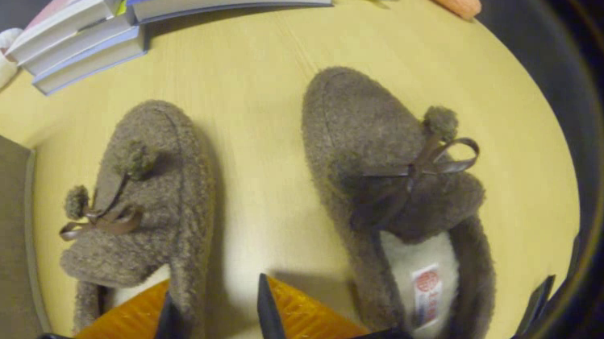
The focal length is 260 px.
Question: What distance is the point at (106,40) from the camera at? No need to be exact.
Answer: 21 cm

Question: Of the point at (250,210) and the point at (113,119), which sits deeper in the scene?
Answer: The point at (113,119)

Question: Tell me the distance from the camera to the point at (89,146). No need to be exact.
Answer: 19 cm

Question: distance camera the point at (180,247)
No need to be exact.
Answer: 11 cm

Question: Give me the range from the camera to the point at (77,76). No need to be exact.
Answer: 22 cm

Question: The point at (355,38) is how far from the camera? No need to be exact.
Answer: 27 cm

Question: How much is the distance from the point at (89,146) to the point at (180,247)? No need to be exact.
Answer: 18 cm

